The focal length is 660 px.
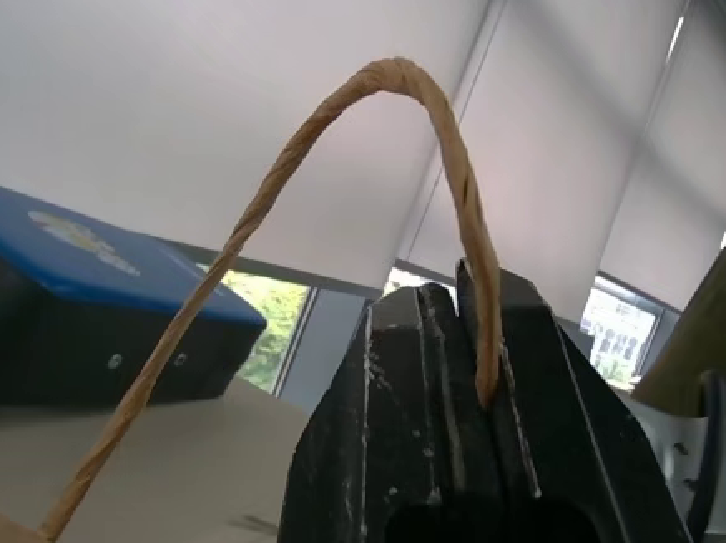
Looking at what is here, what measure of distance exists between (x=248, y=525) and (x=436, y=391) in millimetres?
474

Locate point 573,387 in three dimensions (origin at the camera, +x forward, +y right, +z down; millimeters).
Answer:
(65, 21, 11)

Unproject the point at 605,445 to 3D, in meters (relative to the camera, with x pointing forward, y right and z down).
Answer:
(0.060, 0.022, 0.016)

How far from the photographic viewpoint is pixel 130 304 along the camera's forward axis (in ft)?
1.680

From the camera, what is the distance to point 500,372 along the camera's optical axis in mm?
66

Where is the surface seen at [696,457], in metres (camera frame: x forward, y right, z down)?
(0.207, 0.107, 0.060)

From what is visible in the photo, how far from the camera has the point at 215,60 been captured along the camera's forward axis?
3.289 ft

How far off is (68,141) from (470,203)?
2.992 feet

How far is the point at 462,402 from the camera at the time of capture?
0.065 m

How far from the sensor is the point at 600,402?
0.211 feet

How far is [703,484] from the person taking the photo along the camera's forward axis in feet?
0.645

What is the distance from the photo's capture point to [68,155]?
88.0 cm

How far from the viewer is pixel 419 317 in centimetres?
7.5

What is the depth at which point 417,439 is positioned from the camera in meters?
0.059
